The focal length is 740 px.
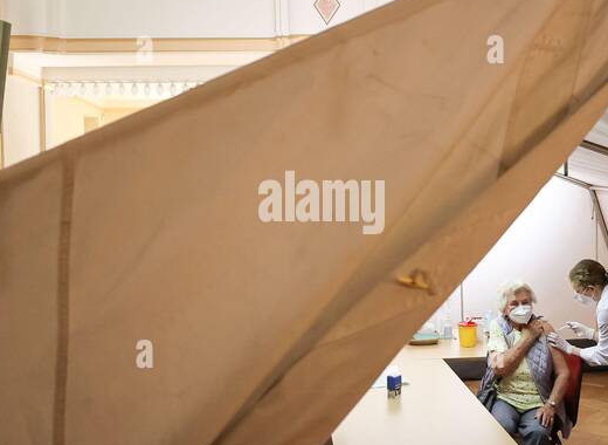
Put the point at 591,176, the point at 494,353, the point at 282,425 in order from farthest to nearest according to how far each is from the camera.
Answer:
the point at 591,176
the point at 494,353
the point at 282,425

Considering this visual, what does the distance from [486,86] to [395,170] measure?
10.4 inches

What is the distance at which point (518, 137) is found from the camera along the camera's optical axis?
1.59m

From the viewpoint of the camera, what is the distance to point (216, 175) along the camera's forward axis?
1482mm

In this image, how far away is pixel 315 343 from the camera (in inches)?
57.7

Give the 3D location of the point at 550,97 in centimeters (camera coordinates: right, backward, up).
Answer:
(53, -160, 27)

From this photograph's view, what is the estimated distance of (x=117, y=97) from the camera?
8.90 m

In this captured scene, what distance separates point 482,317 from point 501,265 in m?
0.61

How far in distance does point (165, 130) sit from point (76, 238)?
0.89 feet

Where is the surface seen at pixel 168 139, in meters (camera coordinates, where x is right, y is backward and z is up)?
(-0.26, -1.48, 0.16)

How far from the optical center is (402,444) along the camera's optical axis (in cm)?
326

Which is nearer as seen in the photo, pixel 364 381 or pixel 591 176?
pixel 364 381

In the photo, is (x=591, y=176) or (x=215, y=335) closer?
(x=215, y=335)

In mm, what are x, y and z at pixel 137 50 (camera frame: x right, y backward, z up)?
(-1686, -7707, 1731)

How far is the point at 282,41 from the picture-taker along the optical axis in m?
7.92

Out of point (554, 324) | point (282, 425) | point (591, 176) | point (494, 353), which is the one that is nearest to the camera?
point (282, 425)

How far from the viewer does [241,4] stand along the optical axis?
7923 mm

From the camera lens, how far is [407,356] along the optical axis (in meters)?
4.93

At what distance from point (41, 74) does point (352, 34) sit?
24.7 ft

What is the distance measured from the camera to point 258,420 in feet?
4.68

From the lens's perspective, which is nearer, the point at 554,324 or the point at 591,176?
the point at 591,176

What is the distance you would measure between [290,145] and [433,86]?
0.32 meters

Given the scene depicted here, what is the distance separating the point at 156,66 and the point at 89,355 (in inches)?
280
